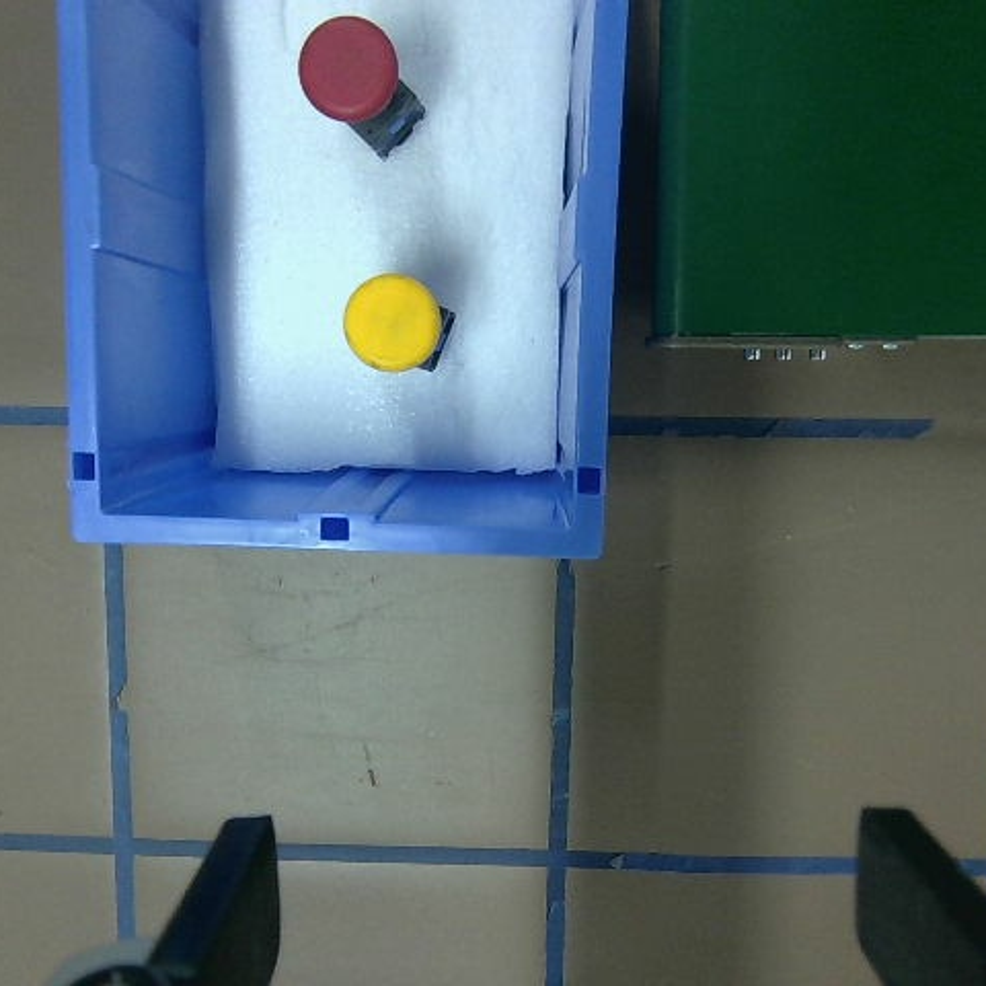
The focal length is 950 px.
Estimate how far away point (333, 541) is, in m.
0.358
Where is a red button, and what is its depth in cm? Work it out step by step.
Location: (346, 62)
Opposite edges: (300, 69), (397, 69)
Span in pixels = 397 - 300 = 97 px
Physical span ≈ 3.7 cm
Distance = focal length · physical span / span in pixels = 950 · 3.7 / 97 = 36.2 cm
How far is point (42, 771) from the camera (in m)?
0.523
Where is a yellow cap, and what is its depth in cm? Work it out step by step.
Location: (391, 317)
Opposite edges: (393, 274), (393, 370)
Span in pixels = 370 - 274 = 96 px
Physical span ≈ 3.8 cm
Distance = focal length · physical span / span in pixels = 950 · 3.8 / 96 = 37.6 cm
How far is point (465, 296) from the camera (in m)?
0.451
